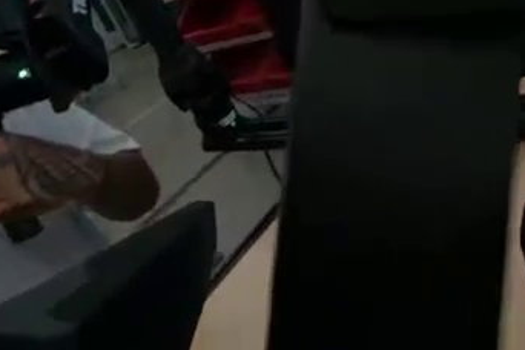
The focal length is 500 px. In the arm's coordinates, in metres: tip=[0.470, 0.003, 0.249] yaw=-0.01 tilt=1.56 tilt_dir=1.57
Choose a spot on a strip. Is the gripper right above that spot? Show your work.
Strip: at (387, 166)
Spot straight below the gripper: (376, 222)
Error right in the picture ≈ 0.006 m
Error up in the picture ≈ -0.001 m
Picture right, in the arm's axes = (cos(yaw), sin(yaw)) = (cos(-0.01), sin(-0.01)) = (1.000, -0.010)
Picture up, in the arm's axes = (-sin(yaw), cos(yaw)) = (0.010, 1.000)
Move = error right * picture right + error up * picture up = 0.006 * (1.000, -0.010) + (-0.001) * (0.010, 1.000) = (0.006, -0.001) m
Goal = tip + move = (0.470, 0.003) + (0.006, -0.001) = (0.476, 0.002) m
Distance to move = sqrt(0.006^2 + (-0.001)^2) = 0.006 m
Lined up (within 0.02 m)? 0.006 < 0.02, so yes
